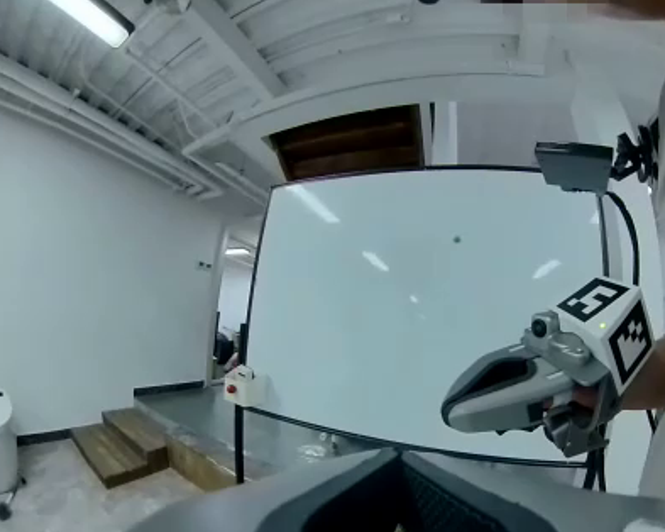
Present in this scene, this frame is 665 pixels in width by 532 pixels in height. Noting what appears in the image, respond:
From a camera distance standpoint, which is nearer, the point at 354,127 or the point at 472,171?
the point at 472,171

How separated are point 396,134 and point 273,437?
2.510m

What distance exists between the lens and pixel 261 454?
1606 millimetres

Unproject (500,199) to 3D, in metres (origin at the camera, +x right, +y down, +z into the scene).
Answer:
(0.485, -0.227, 0.676)

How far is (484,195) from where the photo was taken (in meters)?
0.699

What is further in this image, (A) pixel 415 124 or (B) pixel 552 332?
(A) pixel 415 124

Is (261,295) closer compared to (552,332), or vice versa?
(552,332)

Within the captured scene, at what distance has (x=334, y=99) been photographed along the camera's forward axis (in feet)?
5.547

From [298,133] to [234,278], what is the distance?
11.076 feet

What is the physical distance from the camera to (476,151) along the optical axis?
1570 millimetres

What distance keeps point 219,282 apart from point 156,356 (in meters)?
1.199

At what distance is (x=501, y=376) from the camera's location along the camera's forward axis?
184 mm

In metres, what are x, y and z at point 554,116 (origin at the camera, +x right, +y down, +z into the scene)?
(1.372, -1.120, 1.273)

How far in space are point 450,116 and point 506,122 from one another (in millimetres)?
423

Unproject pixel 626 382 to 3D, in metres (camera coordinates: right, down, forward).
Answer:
(0.231, 0.078, 0.104)

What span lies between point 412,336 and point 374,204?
0.452m

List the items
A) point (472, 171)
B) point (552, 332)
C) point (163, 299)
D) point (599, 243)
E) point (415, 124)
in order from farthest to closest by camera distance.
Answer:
point (163, 299) > point (415, 124) > point (472, 171) > point (599, 243) > point (552, 332)

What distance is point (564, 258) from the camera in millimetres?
542

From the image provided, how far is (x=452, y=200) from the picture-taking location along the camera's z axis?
741mm

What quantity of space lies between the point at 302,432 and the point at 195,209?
9.083 ft

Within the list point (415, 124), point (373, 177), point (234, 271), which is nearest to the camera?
point (373, 177)

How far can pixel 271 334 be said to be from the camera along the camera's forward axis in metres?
0.912

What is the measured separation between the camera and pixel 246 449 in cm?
166.7
